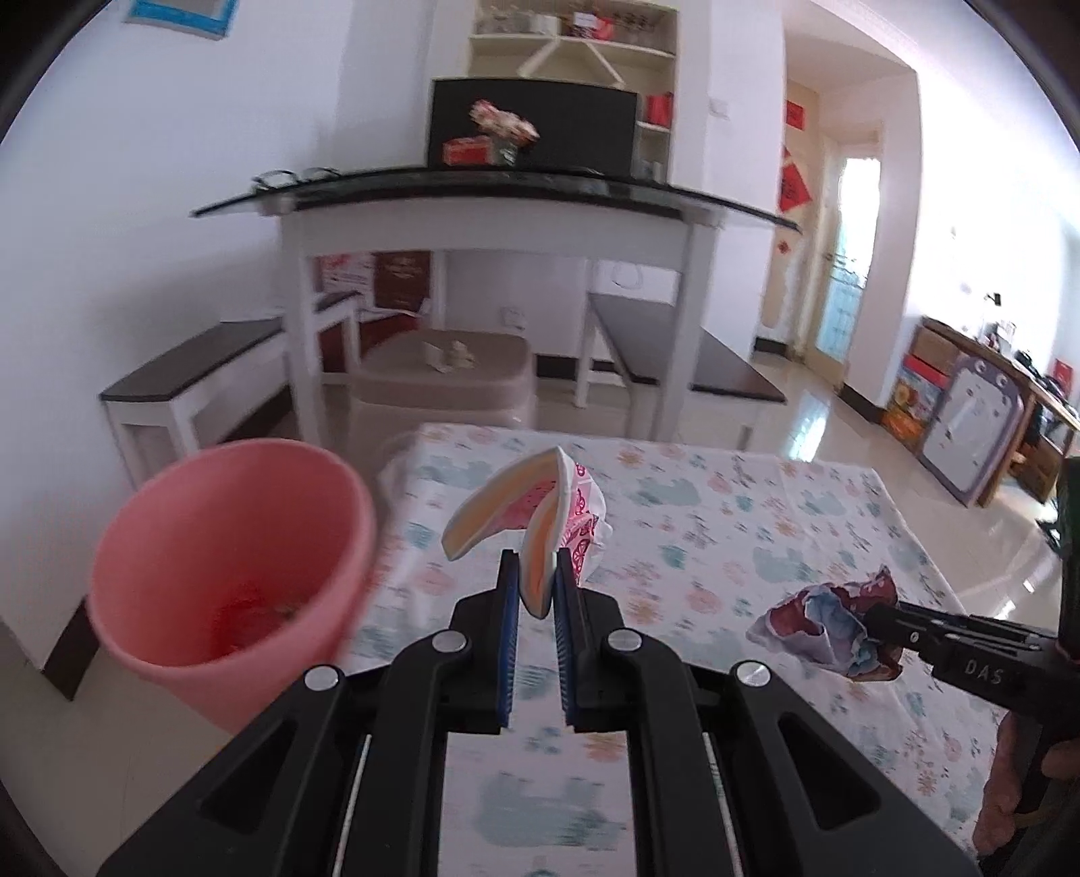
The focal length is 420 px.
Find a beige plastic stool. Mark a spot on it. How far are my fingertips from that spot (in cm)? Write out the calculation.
Where the fingertips would meet: pixel (537, 567), depth ≈ 13.1 cm
Beige plastic stool: pixel (399, 394), depth ≈ 56.2 cm
Ahead = object depth - fingertip depth = 56.2 - 13.1 = 43.1 cm
Right of the fingertips ≈ -19.5 cm
Down from the fingertips ≈ -12.6 cm
Straight-line distance = √(ahead² + right² + down²) = √(43.1² + (-19.5)² + (-12.6)²) = 49.0 cm
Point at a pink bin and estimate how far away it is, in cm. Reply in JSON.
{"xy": [279, 516], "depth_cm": 30.2}
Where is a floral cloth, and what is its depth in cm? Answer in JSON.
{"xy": [717, 534], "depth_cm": 30.7}
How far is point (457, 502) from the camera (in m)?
0.316
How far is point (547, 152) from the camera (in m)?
1.134
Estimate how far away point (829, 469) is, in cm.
39.0
